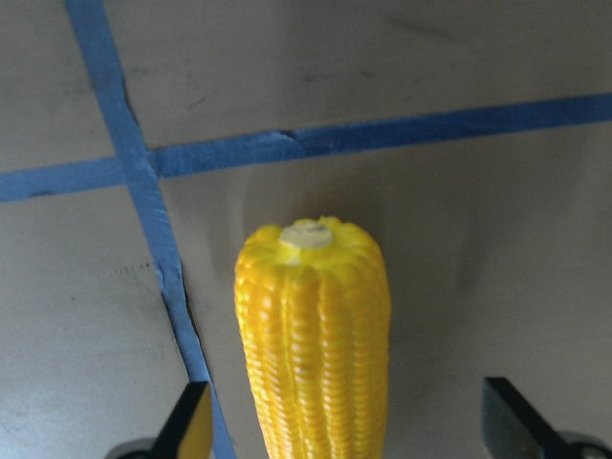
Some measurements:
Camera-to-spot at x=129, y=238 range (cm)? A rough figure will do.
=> The camera is 16 cm from the spot at x=129, y=238.
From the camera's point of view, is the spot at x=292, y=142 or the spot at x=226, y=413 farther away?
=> The more distant is the spot at x=226, y=413.
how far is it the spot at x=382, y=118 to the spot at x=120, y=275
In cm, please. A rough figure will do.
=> Roughly 11 cm in a straight line.
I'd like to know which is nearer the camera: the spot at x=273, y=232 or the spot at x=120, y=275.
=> It's the spot at x=273, y=232.
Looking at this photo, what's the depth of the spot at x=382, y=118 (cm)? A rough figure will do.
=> The depth is 14 cm.
